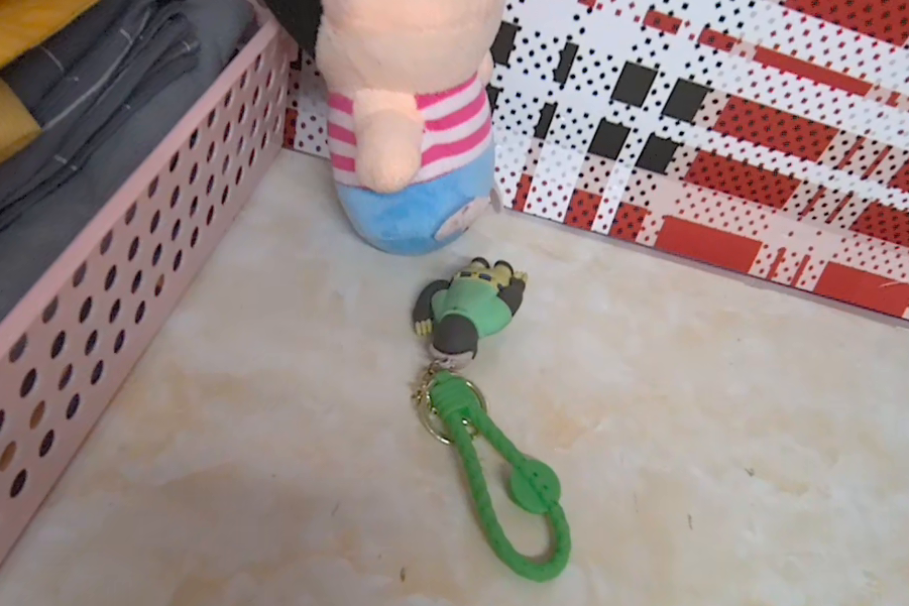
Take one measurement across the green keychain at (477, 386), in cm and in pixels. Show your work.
Real size ≈ 12.9 cm
Edge pixels: (458, 272), (509, 567)
Size in pixels = √((509 − 458)² + (567 − 272)²) = 299 px
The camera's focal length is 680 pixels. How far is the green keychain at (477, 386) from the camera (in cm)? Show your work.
Distance from the camera = focal length × real size ÷ size in pixels = 680 × 12.9 ÷ 299 = 29.3 cm
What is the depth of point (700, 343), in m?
0.370
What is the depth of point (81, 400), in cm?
23.3
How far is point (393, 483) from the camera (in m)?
0.272
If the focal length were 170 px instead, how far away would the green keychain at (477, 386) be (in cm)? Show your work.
Distance from the camera = focal length × real size ÷ size in pixels = 170 × 12.9 ÷ 299 = 7.3 cm
